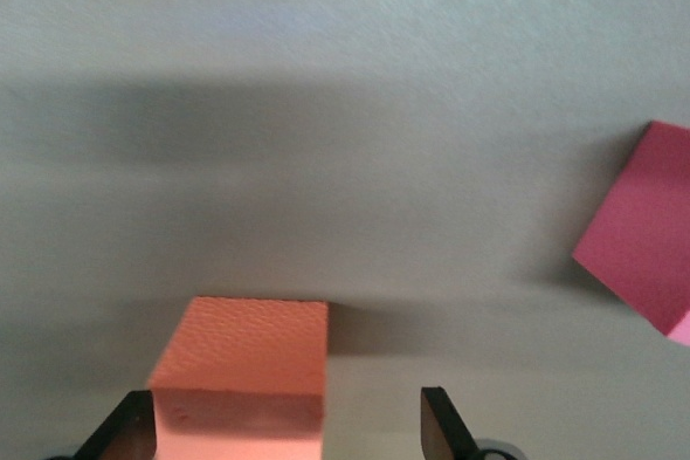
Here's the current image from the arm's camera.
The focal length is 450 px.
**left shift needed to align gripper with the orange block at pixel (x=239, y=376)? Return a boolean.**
True

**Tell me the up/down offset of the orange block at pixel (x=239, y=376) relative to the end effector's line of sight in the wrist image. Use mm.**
up by 11

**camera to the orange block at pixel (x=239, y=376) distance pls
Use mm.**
154

